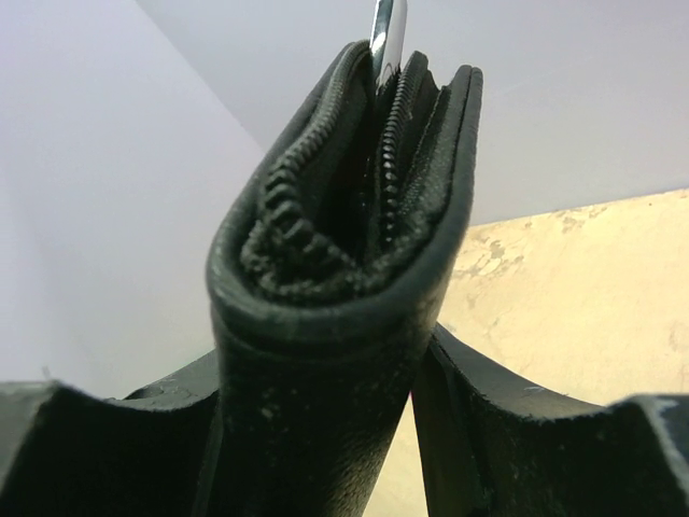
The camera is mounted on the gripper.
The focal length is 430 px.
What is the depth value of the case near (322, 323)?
Looks like 2.2 inches.
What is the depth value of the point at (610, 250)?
Looks like 24.0 inches.
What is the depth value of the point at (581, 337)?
Looks like 21.5 inches.
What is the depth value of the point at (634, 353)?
Looks like 19.4 inches.
